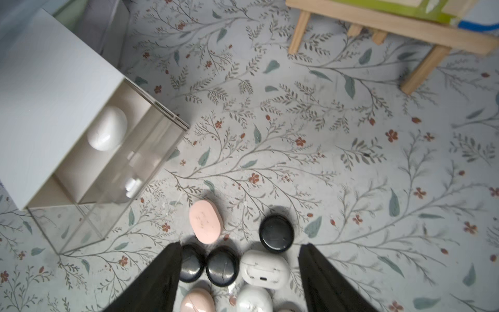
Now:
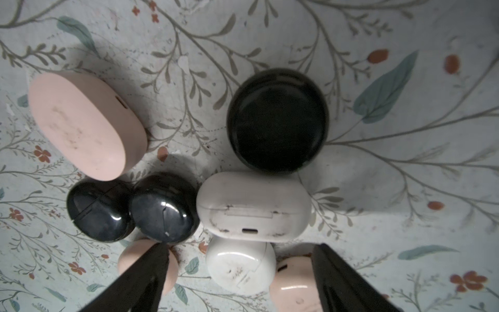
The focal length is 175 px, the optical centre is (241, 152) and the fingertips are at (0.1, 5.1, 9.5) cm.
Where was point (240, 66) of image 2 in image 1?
[265, 209]
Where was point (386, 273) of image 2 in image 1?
out of view
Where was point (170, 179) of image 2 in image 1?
[229, 249]
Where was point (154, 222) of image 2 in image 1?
[219, 270]
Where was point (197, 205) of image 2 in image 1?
[240, 263]
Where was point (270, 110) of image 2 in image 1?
[275, 226]
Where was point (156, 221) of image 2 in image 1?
[220, 269]
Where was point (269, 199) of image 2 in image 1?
[272, 263]
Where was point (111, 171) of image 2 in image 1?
[210, 239]
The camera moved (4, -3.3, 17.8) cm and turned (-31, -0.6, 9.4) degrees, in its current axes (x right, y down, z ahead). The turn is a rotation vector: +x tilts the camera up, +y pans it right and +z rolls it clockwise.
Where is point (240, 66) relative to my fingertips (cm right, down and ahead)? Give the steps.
Match in image 1: (265, 209)
Lens distortion: small, but non-square pixels can throw off triangulation
Depth by eye ≈ 9.3 cm
Right of the camera ≈ -0.1 cm
Down from the camera ≈ -4.2 cm
From the fingertips = (right, down, depth) - fingertips = (-0.1, -4.2, 9.3) - (0.1, 5.1, 9.5) = (-0.2, -9.3, -0.2) cm
Is that point where the fingertips would close? no
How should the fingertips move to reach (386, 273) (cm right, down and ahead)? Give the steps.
Match in image 1: out of view, so can't triangulate
Depth by eye ≈ 12.4 cm
Right of the camera ≈ 10.3 cm
Down from the camera ≈ 8.0 cm
From the fingertips = (right, down, depth) - fingertips = (10.3, 8.0, 12.4) - (0.1, 5.1, 9.5) = (10.2, 2.9, 2.9) cm
Is that point where the fingertips would close? no
